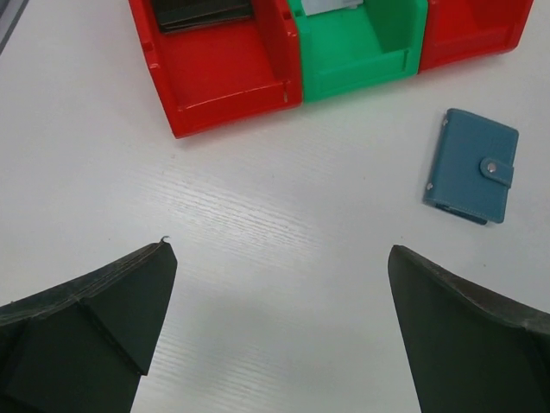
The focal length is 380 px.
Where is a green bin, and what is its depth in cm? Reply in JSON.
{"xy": [361, 41], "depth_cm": 39.1}
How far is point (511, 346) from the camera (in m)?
0.065
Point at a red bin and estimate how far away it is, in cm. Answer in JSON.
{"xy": [224, 66], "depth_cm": 36.4}
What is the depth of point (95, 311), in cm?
9.2
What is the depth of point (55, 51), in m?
0.344
